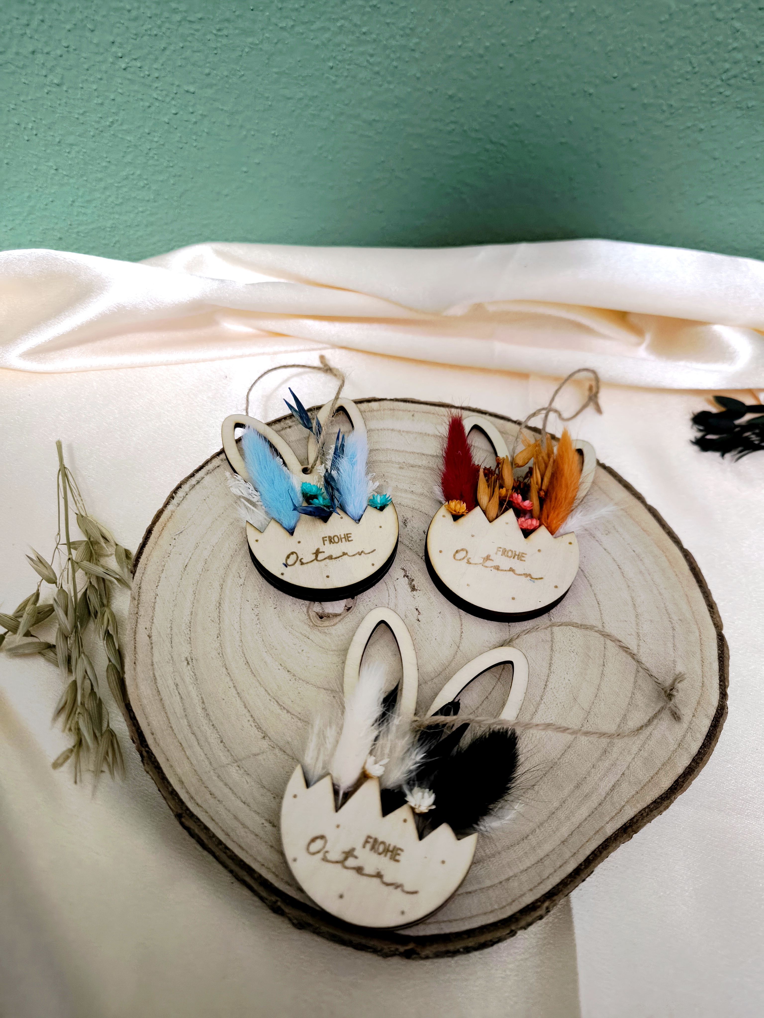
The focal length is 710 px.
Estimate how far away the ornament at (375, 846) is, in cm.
25.9
